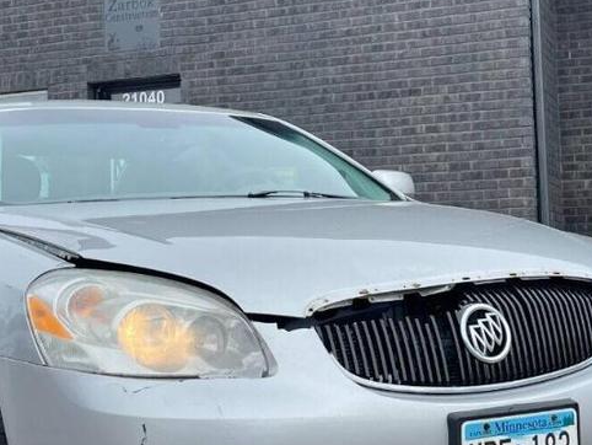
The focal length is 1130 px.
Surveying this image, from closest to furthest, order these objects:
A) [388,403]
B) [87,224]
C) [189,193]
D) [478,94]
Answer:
[388,403] → [87,224] → [189,193] → [478,94]

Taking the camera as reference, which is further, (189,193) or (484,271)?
(189,193)

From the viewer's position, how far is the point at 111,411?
2.42 metres

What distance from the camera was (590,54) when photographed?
9977 mm

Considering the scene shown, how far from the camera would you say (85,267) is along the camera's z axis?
2.68m

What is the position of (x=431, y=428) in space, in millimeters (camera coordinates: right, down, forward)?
(294, 445, 2468)

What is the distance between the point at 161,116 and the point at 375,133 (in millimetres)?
5361

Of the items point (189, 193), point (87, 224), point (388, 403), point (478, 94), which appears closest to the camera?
point (388, 403)

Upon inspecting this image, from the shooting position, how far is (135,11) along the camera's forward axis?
10.3 meters

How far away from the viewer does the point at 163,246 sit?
2721mm

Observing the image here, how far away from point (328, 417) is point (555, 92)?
7.98m

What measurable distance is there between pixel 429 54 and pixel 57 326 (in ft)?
23.0

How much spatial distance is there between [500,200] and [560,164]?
1307 mm

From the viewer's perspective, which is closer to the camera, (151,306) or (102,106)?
(151,306)

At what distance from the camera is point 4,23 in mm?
10804

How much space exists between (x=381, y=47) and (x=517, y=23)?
115cm

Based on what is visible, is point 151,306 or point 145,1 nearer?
point 151,306

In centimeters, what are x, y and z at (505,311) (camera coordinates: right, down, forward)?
(50, 21, 273)

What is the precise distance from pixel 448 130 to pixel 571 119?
152 centimetres

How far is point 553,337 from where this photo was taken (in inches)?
109

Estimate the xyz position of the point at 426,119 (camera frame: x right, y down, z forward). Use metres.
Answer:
(1.06, -0.84, 9.22)

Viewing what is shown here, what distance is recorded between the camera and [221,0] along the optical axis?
9973 mm

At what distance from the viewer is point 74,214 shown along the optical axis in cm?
319
